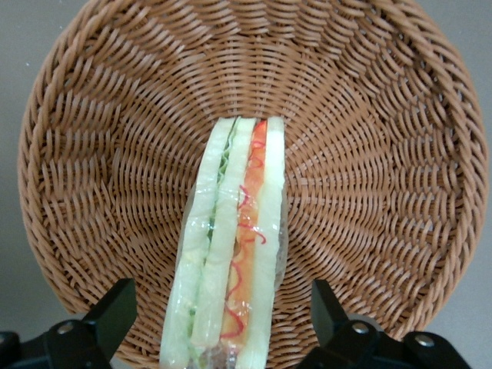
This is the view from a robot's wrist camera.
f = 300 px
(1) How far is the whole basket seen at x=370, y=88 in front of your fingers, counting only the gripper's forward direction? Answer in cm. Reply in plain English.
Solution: The whole basket seen at x=370, y=88 lies ahead of the gripper tips, along the gripper axis, by 6.3 cm.
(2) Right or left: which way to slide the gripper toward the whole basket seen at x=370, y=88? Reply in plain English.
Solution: The lateral correction needed for the whole basket seen at x=370, y=88 is to the right.
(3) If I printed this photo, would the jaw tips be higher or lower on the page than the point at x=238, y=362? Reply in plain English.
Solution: In the photo, the jaw tips appear higher than the point at x=238, y=362.
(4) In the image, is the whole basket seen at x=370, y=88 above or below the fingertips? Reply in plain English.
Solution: In the image, the whole basket seen at x=370, y=88 is above the fingertips.
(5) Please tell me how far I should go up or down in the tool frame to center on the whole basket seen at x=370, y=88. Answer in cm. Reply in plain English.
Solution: For the arm to point straight at the whole basket seen at x=370, y=88, its up/down shift in the gripper's own frame is 11.4 cm up.
